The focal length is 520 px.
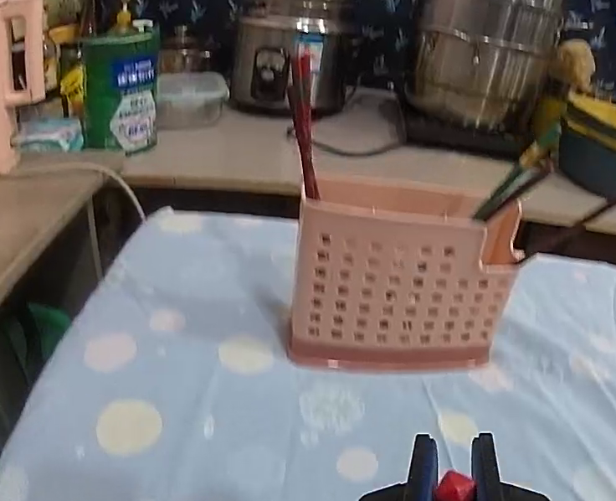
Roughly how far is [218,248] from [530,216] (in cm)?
45.3

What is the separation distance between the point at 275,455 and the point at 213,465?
0.05m

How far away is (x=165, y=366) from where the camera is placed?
16.02 inches

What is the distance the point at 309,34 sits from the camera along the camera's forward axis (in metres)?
0.90

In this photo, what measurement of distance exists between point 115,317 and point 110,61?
423mm

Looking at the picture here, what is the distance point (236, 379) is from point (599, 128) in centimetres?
72.3

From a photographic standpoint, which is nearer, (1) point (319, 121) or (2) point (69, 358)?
(2) point (69, 358)

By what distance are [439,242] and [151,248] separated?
33.8 centimetres

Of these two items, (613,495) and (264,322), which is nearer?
(613,495)

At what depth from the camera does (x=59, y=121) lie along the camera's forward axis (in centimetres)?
81.3

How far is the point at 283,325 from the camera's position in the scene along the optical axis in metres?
0.47

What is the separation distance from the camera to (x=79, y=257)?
75.7cm

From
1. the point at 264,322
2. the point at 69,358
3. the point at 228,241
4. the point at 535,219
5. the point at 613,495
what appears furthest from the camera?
the point at 535,219

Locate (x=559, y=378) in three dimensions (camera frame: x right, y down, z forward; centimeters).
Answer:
(23.0, 11.7, 42.4)

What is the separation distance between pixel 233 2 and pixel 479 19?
63.6 centimetres

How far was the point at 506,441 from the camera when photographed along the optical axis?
356 millimetres

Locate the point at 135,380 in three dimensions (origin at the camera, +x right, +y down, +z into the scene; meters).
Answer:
(-0.143, 0.097, 0.390)

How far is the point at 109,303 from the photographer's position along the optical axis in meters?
0.47

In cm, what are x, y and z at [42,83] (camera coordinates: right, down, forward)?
(-38.7, -23.7, 63.2)

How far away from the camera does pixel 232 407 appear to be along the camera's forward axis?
0.38 metres

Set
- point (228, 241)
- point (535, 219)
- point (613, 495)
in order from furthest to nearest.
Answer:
point (535, 219) → point (228, 241) → point (613, 495)

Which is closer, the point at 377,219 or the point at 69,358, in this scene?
the point at 377,219

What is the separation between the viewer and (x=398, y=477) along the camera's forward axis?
32.7 cm
